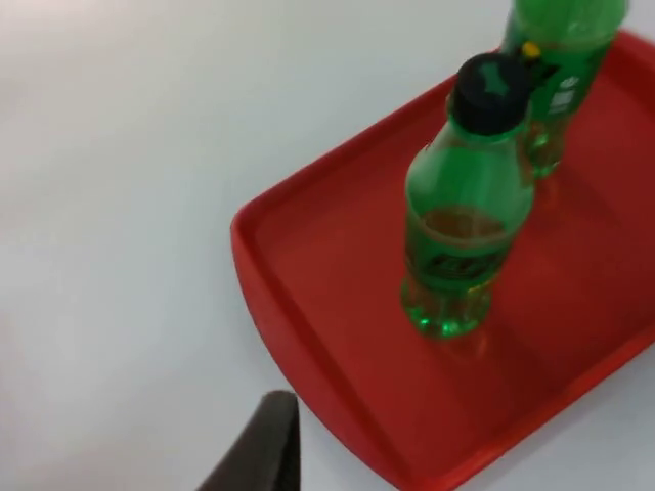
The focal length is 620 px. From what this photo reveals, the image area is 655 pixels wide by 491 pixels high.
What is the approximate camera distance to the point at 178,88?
1.841 feet

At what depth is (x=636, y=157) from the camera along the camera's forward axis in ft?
1.611

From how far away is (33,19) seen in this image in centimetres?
61.0

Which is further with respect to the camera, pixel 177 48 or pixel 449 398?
pixel 177 48

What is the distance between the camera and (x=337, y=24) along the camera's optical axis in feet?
1.889

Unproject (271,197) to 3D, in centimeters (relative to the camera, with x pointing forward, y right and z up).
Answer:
(49.3, -4.3, 5.2)

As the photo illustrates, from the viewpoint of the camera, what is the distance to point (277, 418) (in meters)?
0.103

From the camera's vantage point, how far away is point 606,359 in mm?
425

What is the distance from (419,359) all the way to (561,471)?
0.114 meters

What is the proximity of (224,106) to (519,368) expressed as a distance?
32.7 centimetres

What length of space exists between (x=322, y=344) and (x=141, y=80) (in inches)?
11.89

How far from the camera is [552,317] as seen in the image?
44.4 cm

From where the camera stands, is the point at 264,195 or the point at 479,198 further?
the point at 264,195

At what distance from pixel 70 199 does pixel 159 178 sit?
7.5 centimetres

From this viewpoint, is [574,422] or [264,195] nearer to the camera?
[574,422]

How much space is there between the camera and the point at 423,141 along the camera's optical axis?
1.685 ft

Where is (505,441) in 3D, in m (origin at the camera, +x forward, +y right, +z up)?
(0.407, 0.116, -0.115)

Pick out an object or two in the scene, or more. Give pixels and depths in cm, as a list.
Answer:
- tray (317, 297): 46.7 cm
